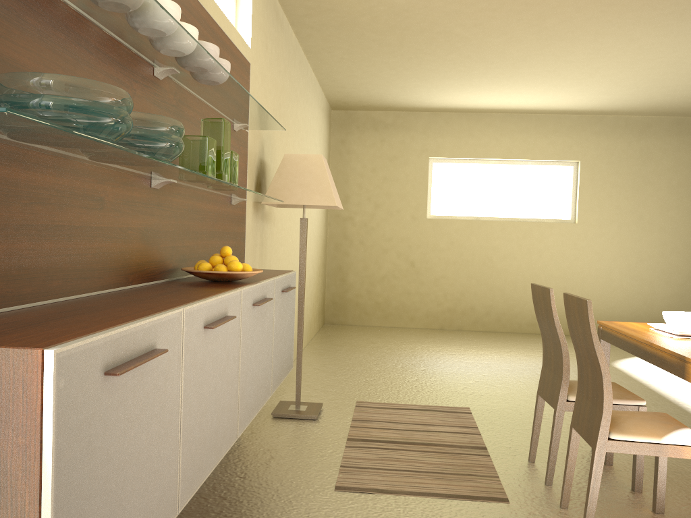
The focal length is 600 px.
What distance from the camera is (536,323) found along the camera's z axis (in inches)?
323

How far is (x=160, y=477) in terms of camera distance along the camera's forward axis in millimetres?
1485

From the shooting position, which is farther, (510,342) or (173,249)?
(510,342)

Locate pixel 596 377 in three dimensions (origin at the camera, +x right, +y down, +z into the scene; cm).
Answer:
(107, 50, 254)

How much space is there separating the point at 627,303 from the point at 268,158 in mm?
5888

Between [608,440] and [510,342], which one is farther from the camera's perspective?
[510,342]

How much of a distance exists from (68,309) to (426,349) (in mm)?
5599

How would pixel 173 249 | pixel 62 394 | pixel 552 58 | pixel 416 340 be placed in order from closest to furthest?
1. pixel 62 394
2. pixel 173 249
3. pixel 552 58
4. pixel 416 340

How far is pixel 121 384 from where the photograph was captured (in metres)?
1.25

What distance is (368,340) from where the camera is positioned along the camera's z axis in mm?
7248

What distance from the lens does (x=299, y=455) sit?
3372mm

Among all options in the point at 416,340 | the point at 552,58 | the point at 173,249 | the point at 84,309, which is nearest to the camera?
the point at 84,309

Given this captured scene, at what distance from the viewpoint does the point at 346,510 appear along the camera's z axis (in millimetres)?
2712

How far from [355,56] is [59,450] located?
5358 mm

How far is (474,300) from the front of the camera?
27.1 ft

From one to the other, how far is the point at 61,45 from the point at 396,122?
6.95 meters

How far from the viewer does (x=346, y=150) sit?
833cm

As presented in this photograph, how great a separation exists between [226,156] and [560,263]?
21.9 feet

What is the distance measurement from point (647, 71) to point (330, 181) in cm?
389

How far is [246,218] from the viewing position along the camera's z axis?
149 inches

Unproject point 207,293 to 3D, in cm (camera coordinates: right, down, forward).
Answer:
(-45, 11, 197)

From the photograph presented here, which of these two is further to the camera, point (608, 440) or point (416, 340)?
point (416, 340)

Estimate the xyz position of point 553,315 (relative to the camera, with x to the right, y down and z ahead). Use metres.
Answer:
(1.06, 0.29, 3.04)
